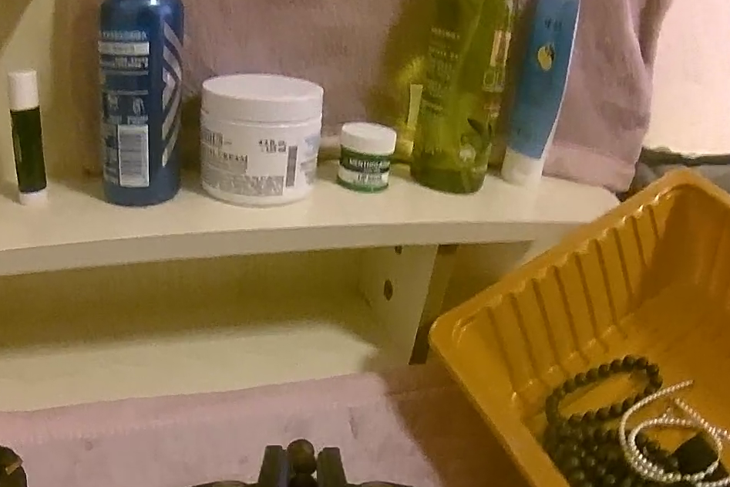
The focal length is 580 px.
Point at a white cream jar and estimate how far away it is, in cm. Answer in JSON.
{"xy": [260, 140], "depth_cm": 26.5}
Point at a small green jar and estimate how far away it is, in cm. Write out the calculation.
Position in the image: (365, 156)
Endpoints: (339, 153), (391, 161)
Size in the image = sqrt((391 - 339)^2 + (161 - 153)^2) = 53 px
Physical size: about 2.9 cm
Distance from the camera = focal length * physical size / size in the image = 580 * 2.9 / 53 = 31.7 cm
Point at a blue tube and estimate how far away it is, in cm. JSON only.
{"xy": [540, 79], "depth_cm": 32.3}
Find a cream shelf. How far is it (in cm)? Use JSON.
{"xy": [182, 233], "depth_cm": 25.8}
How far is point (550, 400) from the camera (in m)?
0.30
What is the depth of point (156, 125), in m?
0.26
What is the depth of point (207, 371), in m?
0.33
